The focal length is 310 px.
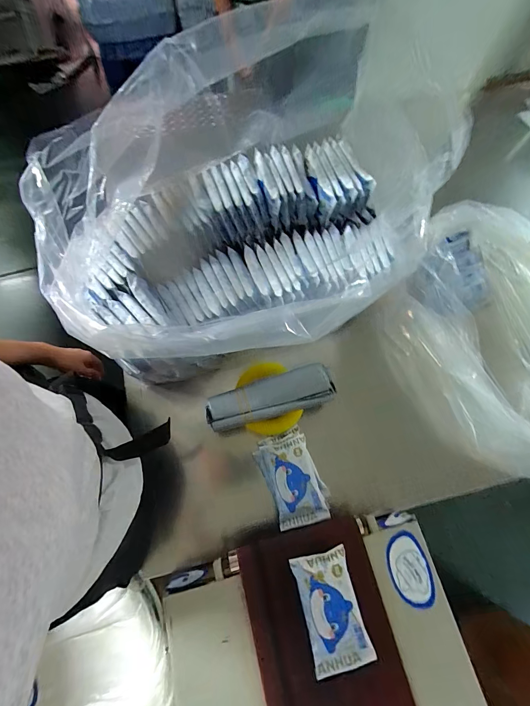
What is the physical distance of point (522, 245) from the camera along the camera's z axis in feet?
2.382

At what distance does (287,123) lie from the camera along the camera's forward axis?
507 mm

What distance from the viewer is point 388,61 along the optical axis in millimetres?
795

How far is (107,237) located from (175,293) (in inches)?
5.39

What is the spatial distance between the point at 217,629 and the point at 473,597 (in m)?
1.187

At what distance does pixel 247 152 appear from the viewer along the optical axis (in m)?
0.548

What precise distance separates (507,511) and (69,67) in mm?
3158

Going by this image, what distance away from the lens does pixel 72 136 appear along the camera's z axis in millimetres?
363

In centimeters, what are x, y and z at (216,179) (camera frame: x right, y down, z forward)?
(-8.8, -30.6, 53.0)

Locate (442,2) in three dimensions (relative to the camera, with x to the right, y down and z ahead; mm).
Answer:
(428, -855, 750)

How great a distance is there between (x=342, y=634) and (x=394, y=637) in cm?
10.1

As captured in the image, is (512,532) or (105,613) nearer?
(105,613)

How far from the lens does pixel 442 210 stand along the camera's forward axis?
0.698 metres

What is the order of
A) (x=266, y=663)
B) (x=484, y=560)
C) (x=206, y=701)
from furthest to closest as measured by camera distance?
(x=484, y=560)
(x=266, y=663)
(x=206, y=701)

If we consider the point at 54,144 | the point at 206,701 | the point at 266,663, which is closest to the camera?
the point at 54,144

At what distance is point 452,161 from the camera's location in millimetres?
431

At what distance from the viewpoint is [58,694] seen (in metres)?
0.599

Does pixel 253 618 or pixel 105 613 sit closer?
pixel 253 618

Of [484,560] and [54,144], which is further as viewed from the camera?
[484,560]

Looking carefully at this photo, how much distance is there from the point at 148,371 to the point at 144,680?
0.623m

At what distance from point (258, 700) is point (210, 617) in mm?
117

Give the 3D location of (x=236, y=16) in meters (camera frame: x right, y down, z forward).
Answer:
(-0.035, -0.387, 0.343)

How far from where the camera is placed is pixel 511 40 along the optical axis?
89.6 cm
